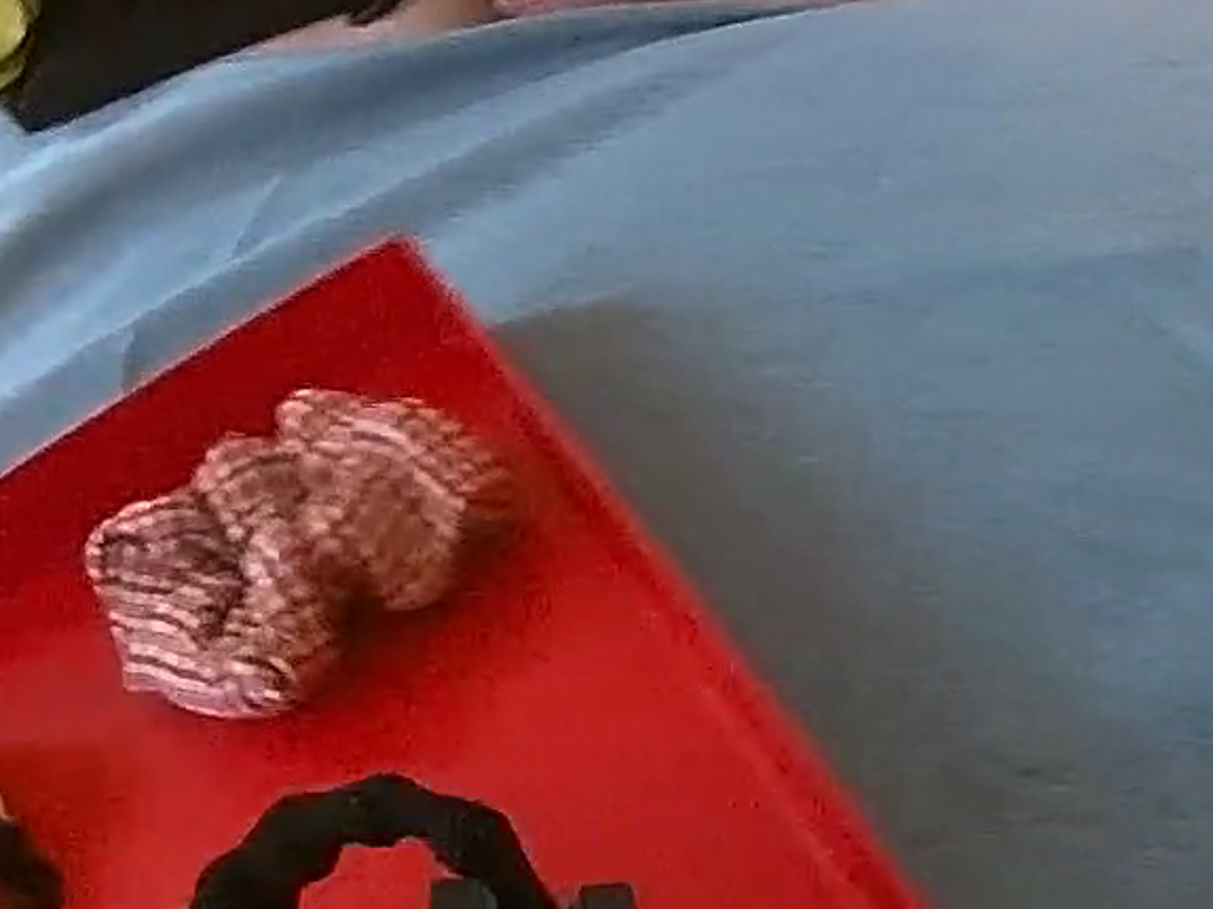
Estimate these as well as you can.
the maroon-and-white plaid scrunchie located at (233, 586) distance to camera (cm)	27.1
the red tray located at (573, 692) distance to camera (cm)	24.4
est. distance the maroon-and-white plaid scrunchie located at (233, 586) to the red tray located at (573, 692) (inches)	3.1
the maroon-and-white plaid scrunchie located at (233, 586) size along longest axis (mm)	90
